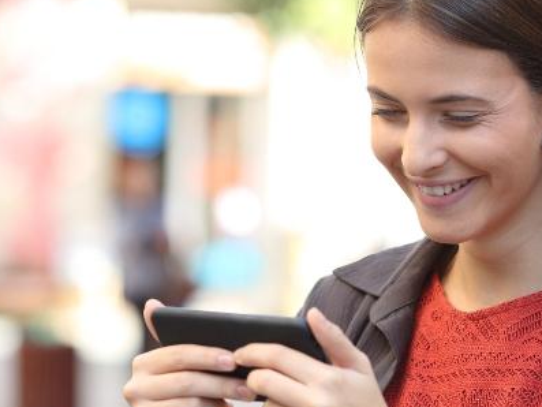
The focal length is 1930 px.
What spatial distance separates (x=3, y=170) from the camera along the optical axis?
2799cm

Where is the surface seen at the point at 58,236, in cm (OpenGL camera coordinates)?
(-307, -48, -2776)

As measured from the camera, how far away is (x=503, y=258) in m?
2.18

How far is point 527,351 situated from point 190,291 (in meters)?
8.90

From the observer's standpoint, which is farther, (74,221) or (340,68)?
(74,221)

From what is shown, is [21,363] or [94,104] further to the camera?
[94,104]

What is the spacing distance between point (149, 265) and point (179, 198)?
16.8m

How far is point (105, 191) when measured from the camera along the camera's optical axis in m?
27.9

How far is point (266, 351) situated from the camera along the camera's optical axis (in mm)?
1849

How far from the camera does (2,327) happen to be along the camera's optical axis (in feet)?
80.0

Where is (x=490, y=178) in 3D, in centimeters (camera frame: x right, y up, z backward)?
(23, 3, -206)

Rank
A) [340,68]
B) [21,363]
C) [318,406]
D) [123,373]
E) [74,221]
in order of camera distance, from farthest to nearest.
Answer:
[74,221]
[340,68]
[123,373]
[21,363]
[318,406]

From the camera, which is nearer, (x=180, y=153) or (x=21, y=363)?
(x=21, y=363)

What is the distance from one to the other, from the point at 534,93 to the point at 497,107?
56 millimetres

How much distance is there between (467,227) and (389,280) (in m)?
0.26

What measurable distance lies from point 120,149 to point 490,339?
85.0 feet

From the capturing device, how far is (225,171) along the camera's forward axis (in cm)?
2778

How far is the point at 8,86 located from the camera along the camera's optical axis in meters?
27.6

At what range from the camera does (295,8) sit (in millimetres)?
17675

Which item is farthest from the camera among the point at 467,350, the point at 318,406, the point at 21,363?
the point at 21,363

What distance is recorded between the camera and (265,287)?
22.2m

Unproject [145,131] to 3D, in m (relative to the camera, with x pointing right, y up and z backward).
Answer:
(-1.82, 1.04, -27.92)

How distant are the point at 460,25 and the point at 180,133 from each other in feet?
84.9
